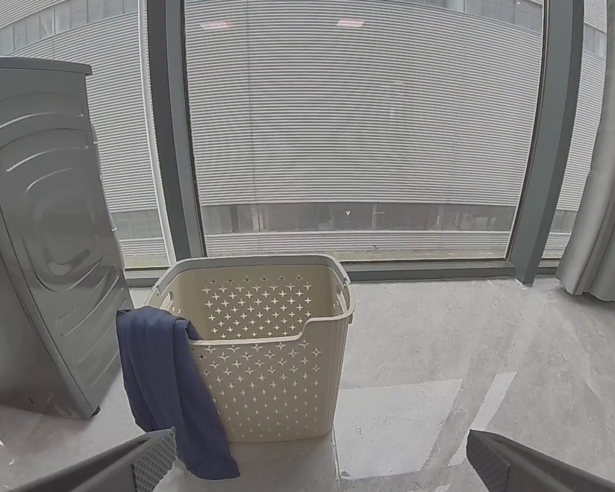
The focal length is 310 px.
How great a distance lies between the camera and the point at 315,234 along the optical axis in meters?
1.325

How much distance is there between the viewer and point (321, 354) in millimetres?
513

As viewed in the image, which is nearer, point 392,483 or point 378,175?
point 392,483

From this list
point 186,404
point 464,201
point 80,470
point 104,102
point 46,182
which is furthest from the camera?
point 464,201

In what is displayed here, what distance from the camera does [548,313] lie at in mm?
1053

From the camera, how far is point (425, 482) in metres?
0.513

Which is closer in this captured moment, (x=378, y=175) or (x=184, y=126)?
(x=184, y=126)

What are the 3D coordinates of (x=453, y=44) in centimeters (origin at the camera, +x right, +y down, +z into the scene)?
(54.8, -78.4, 102.8)

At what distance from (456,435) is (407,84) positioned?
116.3cm

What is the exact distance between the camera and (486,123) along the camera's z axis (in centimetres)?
115.5

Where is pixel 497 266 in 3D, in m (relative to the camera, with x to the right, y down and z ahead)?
(0.906, 0.084, 1.353)

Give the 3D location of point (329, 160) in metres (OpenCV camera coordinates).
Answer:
(0.085, -0.334, 1.202)

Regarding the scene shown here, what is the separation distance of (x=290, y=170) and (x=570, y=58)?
1189 millimetres

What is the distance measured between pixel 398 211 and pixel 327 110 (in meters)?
0.509

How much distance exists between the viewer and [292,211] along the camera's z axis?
1.278 metres

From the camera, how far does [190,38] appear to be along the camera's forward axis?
3.248 ft

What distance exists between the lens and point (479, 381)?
0.765 meters

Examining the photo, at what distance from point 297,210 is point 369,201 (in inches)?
11.67

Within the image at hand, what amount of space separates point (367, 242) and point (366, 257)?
7.6 centimetres

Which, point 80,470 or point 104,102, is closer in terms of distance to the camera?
point 80,470

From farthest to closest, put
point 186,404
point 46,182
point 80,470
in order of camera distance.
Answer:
1. point 46,182
2. point 186,404
3. point 80,470

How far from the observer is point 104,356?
72.4cm

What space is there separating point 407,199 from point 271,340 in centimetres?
98.9
